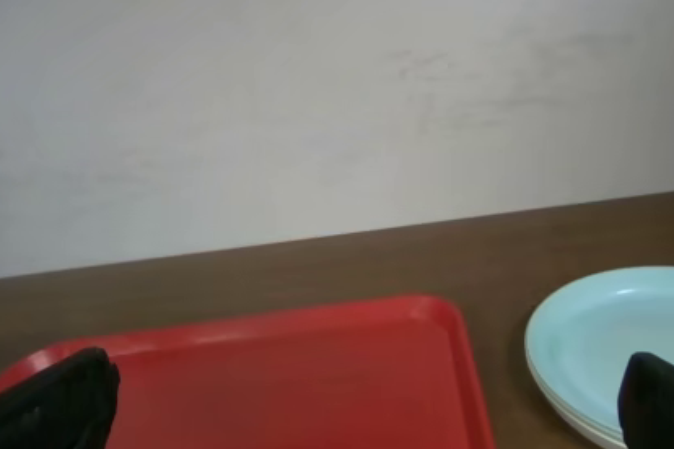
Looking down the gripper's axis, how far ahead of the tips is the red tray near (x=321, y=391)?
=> 22.4 centimetres
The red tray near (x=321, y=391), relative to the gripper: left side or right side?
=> Left
